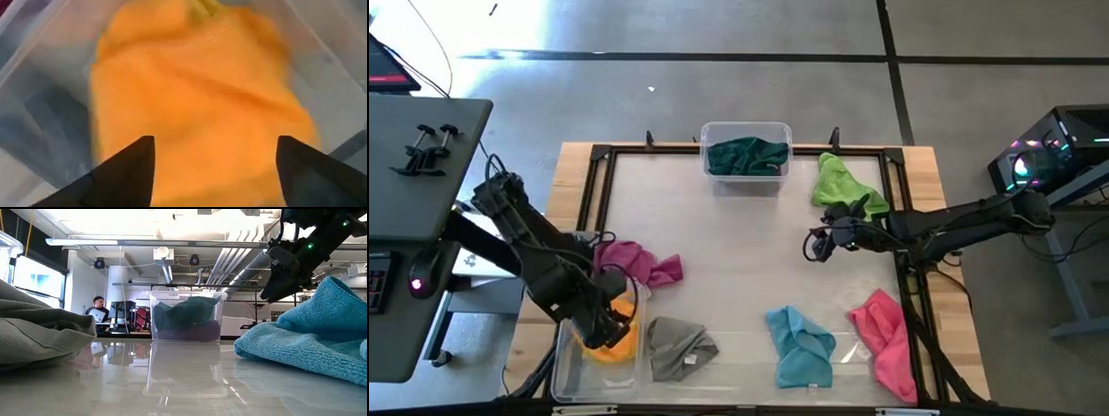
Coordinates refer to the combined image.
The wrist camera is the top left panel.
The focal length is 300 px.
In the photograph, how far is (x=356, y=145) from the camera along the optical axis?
0.336 metres

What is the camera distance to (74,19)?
26.6cm

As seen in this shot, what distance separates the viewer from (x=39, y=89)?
0.287 meters

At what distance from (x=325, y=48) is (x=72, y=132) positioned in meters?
0.262

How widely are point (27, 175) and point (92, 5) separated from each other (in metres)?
0.192

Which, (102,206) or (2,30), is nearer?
(102,206)

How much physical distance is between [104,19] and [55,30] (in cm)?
4.5

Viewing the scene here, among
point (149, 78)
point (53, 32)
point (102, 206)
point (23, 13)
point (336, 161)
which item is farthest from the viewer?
point (53, 32)

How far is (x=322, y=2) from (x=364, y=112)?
0.137 metres

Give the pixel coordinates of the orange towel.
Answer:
[199, 97]

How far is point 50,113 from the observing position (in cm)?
29.4

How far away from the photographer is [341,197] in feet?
0.222

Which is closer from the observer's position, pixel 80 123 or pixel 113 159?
pixel 113 159

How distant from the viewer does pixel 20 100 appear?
288 millimetres

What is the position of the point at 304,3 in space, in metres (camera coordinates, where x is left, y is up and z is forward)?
(-0.110, 0.091, 0.264)

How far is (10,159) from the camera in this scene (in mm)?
310

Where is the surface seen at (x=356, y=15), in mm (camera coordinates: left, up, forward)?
(-164, 83, 273)

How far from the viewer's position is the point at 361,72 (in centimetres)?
29.9
